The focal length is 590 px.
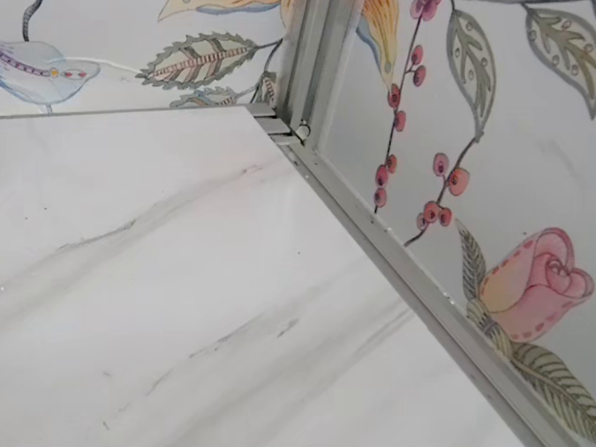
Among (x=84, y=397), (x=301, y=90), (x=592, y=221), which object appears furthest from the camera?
(x=301, y=90)

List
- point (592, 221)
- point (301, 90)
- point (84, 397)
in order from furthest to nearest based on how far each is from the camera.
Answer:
point (301, 90) → point (592, 221) → point (84, 397)

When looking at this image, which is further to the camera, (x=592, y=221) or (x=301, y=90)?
(x=301, y=90)

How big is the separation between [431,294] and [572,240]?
0.275ft

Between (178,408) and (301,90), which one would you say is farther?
(301,90)

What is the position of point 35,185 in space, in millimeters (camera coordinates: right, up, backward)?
(-162, 23, -340)

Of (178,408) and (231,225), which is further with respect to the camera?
(231,225)

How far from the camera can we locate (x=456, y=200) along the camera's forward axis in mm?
419

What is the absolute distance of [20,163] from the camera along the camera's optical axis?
0.355m

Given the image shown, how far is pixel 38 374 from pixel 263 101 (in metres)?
0.362

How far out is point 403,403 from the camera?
275mm

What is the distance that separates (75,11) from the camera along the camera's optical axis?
0.442 meters

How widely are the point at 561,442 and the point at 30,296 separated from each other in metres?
0.259

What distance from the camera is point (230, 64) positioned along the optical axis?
52.2 centimetres

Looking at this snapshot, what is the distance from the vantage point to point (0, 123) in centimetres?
39.0

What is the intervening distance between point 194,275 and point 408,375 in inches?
4.42

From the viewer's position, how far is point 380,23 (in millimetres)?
475

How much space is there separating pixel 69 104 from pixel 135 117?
7.2cm

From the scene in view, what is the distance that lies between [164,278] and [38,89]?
0.241 metres

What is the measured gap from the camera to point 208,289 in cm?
30.4

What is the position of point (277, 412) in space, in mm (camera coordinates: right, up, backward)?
(-10, -75, -252)

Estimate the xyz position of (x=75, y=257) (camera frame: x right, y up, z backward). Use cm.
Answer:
(-11.9, -1.6, -29.8)

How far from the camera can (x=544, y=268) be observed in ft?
1.205
